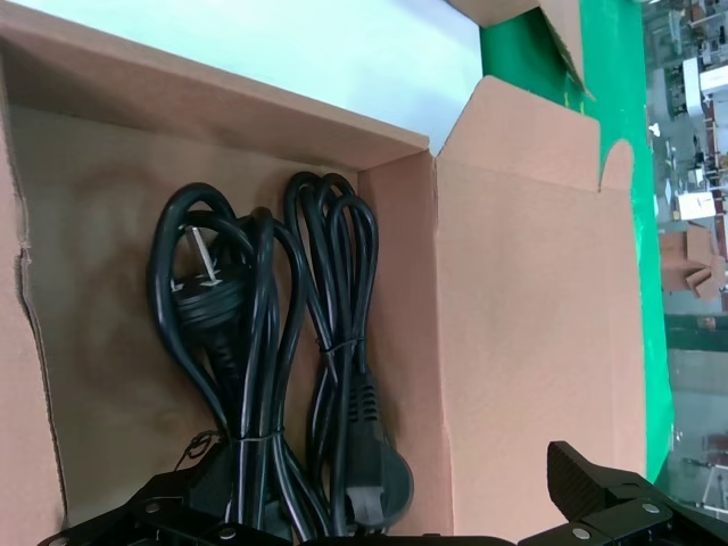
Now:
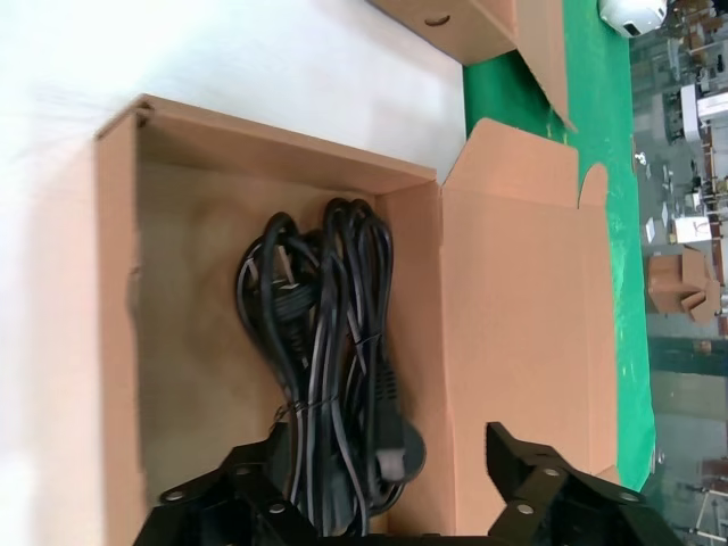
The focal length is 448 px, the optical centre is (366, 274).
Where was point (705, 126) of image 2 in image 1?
[708, 100]
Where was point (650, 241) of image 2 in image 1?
[655, 218]
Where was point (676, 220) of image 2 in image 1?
[679, 196]
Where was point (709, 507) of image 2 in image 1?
[714, 482]
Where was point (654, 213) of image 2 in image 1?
[658, 190]
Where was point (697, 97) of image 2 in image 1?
[700, 70]
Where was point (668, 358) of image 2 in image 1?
[672, 336]
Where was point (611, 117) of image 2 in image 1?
[625, 86]
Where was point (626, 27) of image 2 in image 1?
out of view
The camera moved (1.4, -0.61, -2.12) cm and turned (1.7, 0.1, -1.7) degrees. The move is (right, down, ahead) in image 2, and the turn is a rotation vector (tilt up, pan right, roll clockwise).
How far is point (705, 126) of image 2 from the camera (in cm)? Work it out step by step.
Match in image 1: (708, 100)
Lens distortion: small
With the camera's turn undone = (708, 100) rotated by (-1.7, -0.1, 1.7) degrees = (708, 125)
Shift in x = 708 - 705 = 3 px, too small to triangulate
Depth ≈ 480.2 cm
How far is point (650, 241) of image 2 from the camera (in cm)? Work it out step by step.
Match in image 1: (655, 218)
Lens distortion: small
With the camera's turn undone = (655, 218) rotated by (-1.7, -0.1, 1.7) degrees = (654, 240)
Shift in x = 654 - 650 = 4 px, too small to triangulate
Depth ≈ 374.0 cm
